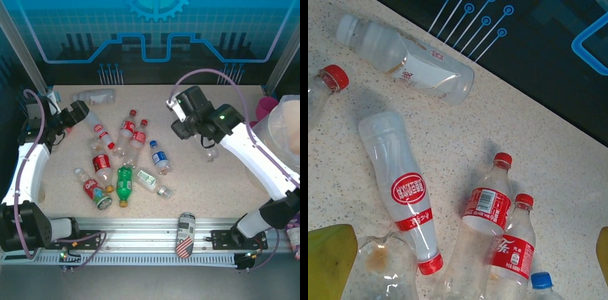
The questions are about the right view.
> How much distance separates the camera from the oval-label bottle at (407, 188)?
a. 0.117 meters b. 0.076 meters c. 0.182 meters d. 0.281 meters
d
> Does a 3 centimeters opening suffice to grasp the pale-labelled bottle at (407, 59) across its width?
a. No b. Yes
a
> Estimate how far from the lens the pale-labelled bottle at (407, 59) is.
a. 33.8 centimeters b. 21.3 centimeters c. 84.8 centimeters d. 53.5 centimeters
a
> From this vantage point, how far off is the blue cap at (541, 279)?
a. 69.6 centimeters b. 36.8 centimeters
b
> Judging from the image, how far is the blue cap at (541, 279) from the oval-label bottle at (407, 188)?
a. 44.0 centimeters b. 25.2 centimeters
b
